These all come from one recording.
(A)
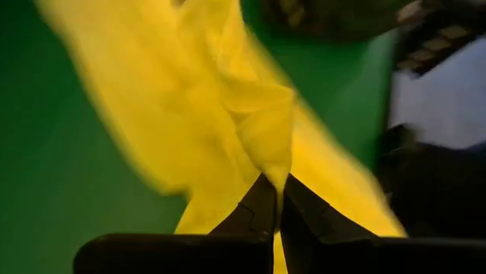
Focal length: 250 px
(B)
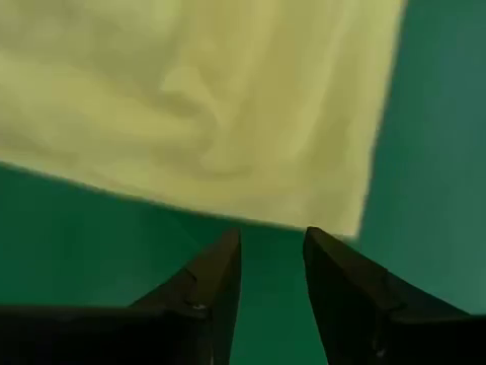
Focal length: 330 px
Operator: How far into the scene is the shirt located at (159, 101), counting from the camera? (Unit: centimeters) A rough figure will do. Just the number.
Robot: 11
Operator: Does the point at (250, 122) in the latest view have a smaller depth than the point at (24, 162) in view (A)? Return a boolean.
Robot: true
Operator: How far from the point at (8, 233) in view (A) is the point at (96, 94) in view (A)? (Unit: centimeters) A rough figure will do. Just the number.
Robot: 18
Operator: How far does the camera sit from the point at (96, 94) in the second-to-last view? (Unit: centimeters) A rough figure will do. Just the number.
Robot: 34
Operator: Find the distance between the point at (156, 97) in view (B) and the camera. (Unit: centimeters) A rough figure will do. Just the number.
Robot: 11
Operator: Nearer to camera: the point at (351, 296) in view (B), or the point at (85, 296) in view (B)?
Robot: point at (351, 296) in view (B)
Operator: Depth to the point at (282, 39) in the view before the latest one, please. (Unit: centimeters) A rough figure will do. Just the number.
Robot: 45
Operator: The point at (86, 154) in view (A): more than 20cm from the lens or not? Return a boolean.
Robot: true
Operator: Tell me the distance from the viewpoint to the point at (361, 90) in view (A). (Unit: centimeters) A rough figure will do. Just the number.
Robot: 45
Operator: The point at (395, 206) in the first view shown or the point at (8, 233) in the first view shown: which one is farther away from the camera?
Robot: point at (395, 206) in the first view shown
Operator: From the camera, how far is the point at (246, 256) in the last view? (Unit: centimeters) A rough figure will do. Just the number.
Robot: 13
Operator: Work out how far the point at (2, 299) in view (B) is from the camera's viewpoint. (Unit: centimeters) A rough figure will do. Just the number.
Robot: 11
